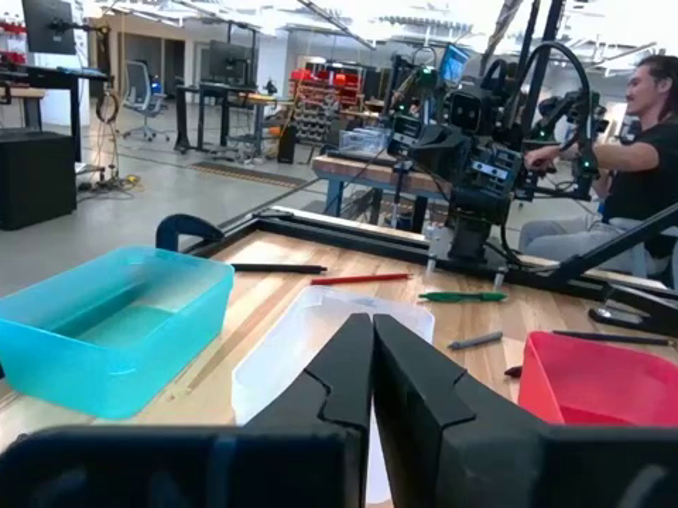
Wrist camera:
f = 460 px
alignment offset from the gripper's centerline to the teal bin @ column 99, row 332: left 24 centimeters, then down 17 centimeters
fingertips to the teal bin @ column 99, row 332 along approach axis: 30 centimeters
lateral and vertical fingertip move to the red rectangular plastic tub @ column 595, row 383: right 23 centimeters, then down 20 centimeters
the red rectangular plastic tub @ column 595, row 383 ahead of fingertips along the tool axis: 27 centimeters
